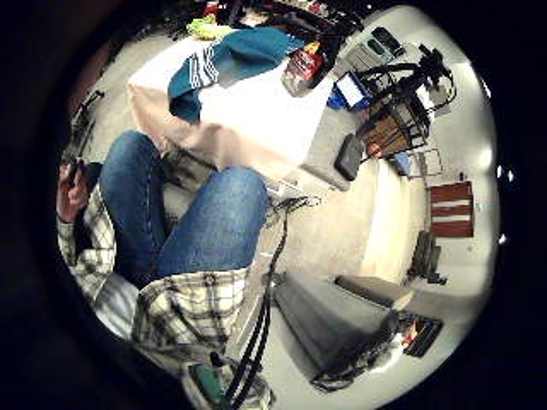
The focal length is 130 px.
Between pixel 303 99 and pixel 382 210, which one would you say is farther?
pixel 382 210

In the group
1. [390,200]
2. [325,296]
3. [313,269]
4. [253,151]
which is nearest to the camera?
[253,151]

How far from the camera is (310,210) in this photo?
0.966 m

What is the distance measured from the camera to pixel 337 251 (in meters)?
0.985

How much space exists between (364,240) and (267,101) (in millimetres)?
1356

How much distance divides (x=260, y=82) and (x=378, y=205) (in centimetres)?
162.5

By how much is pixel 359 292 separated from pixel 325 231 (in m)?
0.542

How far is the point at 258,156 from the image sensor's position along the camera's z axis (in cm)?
26.5

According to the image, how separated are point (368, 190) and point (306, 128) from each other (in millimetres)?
1220

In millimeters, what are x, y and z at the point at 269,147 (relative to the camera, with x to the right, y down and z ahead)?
(-18, -106, 263)

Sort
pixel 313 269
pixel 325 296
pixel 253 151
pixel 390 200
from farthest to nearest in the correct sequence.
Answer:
pixel 390 200, pixel 313 269, pixel 325 296, pixel 253 151

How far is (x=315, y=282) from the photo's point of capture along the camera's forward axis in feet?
2.473

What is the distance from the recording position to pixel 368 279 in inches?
37.98

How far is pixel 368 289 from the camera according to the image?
62.7 centimetres

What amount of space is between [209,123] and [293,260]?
96.3 centimetres

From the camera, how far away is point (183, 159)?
27.16 inches

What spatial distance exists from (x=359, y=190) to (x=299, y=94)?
113.1cm

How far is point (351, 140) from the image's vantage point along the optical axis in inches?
12.30

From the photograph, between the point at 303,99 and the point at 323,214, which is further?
the point at 323,214

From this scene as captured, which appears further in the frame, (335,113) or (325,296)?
(325,296)

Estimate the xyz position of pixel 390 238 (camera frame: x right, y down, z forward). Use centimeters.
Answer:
(148.5, 53.7, 129.1)

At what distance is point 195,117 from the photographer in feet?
0.722

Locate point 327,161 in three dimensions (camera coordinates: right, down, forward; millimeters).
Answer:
(127, -92, 309)
